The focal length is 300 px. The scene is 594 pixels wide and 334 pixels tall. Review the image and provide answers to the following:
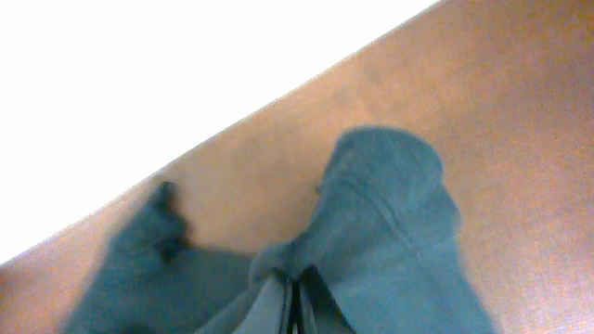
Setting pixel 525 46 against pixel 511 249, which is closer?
pixel 511 249

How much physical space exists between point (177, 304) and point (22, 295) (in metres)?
0.343

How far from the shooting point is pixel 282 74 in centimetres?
39.2

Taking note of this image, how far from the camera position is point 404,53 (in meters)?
0.371

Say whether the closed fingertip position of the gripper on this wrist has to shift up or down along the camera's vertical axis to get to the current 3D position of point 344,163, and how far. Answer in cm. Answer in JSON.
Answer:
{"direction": "up", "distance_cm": 3.7}

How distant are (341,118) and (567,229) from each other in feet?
0.789

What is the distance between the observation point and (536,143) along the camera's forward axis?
0.908ft

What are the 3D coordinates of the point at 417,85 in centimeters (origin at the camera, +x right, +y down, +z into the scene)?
(14.3, -9.4, 35.0)

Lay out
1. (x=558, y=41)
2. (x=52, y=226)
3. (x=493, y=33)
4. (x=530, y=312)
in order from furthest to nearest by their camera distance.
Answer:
(x=52, y=226) > (x=493, y=33) > (x=558, y=41) > (x=530, y=312)

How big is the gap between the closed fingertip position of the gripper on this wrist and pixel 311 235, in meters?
0.252

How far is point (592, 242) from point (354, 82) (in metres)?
0.277

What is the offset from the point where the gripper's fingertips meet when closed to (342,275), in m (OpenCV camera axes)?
(0.051, 0.080, 0.222)

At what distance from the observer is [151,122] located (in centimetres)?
38.9

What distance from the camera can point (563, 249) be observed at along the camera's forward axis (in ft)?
0.799

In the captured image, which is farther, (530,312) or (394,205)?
(394,205)

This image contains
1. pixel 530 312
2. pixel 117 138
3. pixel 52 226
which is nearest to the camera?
pixel 530 312

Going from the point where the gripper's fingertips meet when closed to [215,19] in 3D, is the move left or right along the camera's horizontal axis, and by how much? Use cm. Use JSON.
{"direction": "left", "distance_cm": 7.9}

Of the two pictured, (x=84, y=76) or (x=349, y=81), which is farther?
(x=349, y=81)

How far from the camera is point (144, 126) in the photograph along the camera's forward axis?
391 millimetres

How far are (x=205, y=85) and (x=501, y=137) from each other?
32.7 centimetres

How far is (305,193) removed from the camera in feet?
1.190

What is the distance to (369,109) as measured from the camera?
1.196 ft

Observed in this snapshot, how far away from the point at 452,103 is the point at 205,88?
28.7 cm

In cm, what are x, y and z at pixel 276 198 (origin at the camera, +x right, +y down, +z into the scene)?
(-2.3, 4.0, 37.7)

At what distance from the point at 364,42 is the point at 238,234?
11.63 inches

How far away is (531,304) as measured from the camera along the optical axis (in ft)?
0.794

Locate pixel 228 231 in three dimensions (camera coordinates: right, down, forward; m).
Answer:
(-0.084, 0.085, 0.388)
